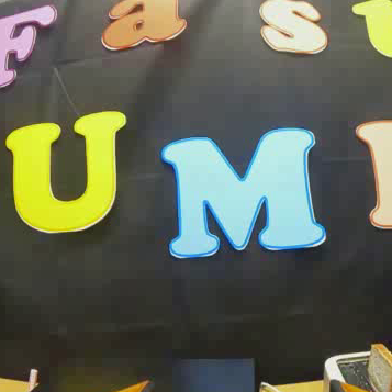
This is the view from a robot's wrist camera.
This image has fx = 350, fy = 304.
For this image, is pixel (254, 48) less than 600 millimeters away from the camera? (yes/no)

No

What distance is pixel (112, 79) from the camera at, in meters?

Roughly 0.815 meters

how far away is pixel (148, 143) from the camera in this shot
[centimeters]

Roughly 79.5 centimeters

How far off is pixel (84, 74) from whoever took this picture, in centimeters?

Roughly 82.0 centimeters

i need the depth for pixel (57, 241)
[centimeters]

Roughly 78.4 centimeters

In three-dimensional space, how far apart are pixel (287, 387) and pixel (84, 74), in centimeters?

Roughly 100.5 centimeters

